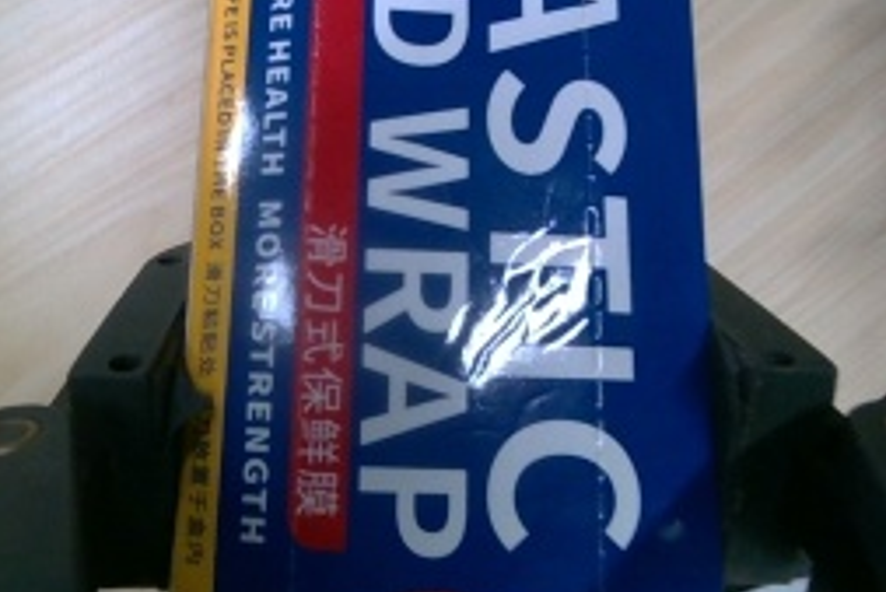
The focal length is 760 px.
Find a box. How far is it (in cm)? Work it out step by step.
Position in the image: (450, 502)
Edges: (194, 245), (702, 245)
Size in pixels = 702 - 194 = 508 px
Physical size: about 5.5 cm
Depth = focal length * physical size / size in pixels = 760 * 5.5 / 508 = 8.2 cm
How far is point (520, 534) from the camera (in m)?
0.075
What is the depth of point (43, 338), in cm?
26.0
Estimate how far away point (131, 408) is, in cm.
7.2
